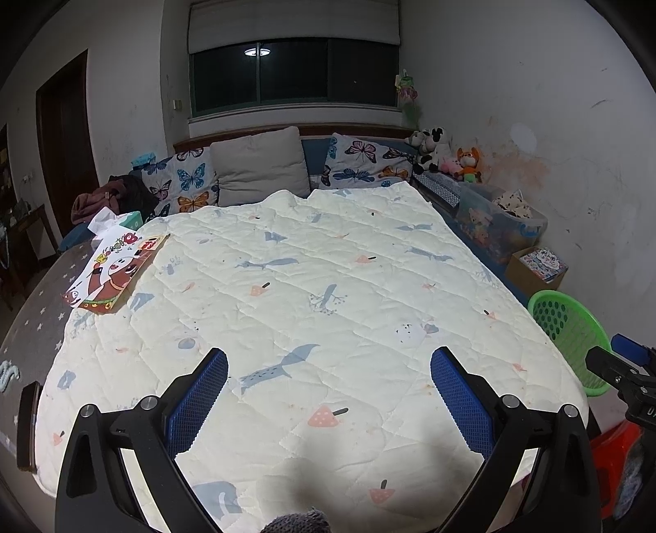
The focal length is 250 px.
Input: Can you see whether the cream quilt at (295, 287) or pixel (295, 108) is farther from the camera?
(A) pixel (295, 108)
(B) the cream quilt at (295, 287)
Output: (A) pixel (295, 108)
Input: Is the tissue box at (123, 219) more distant from the camera than 9 inches?
(A) No
(B) Yes
Output: (B) Yes
Input: How far is the cartoon picture book at (113, 273) from where the picture was taken?
(A) 14.9 inches
(B) 29.1 inches
Output: (A) 14.9 inches
Input: Given 20 inches, is pixel (365, 333) nearer the camera than that?
(A) Yes
(B) No
Output: (A) Yes
Input: At what distance from the camera does pixel (429, 471) appear?
(A) 6.4 inches
(B) 4.4 inches
(C) 9.3 inches
Output: (A) 6.4 inches
Input: depth of pixel (484, 146)
(A) 95.7 inches
(B) 202.1 inches
(C) 45.3 inches
(D) 427.2 inches
Output: (C) 45.3 inches
Input: Is pixel (276, 397) more distant from the camera than 4.5 inches?
(A) No
(B) Yes
Output: (B) Yes
